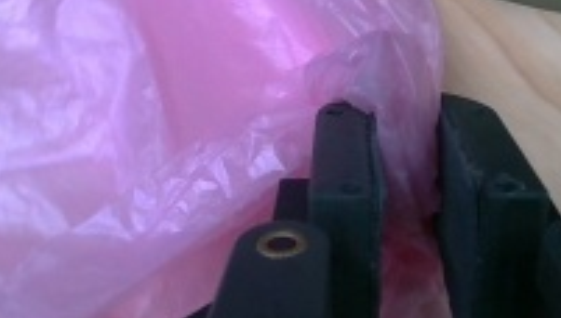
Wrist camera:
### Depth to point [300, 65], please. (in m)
0.104 meters.

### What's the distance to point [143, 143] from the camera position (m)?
0.101 meters.

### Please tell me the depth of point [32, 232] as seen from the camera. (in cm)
9.7 centimeters.

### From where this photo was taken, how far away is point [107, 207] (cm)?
9.6 centimeters.

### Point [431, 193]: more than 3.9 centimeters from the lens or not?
Yep.

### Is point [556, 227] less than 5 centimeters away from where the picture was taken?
Nope.

